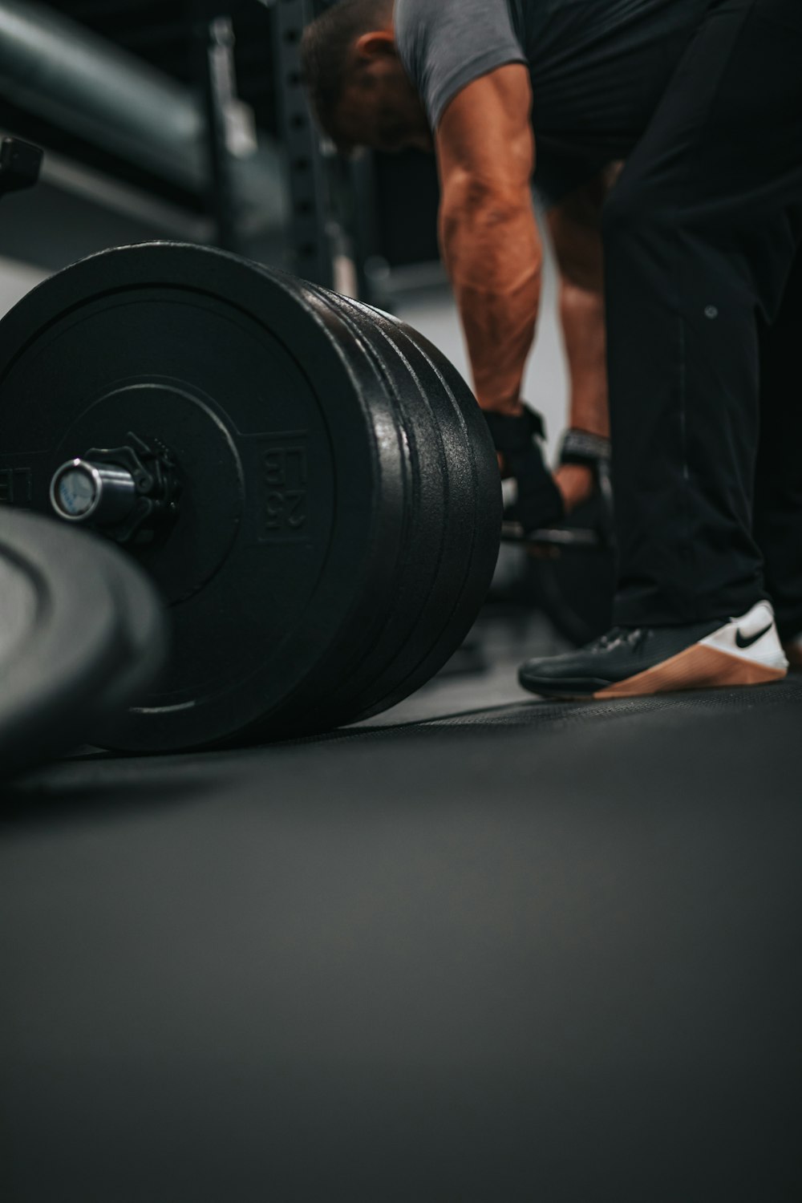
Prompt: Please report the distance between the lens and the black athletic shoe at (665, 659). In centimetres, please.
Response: 180.1

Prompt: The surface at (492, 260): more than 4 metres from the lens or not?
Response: Nope

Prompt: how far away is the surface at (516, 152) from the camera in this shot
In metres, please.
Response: 1.930

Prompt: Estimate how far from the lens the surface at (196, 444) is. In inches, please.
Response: 59.6

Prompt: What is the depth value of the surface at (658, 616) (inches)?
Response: 72.1

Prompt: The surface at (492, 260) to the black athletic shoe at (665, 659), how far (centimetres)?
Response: 54.5

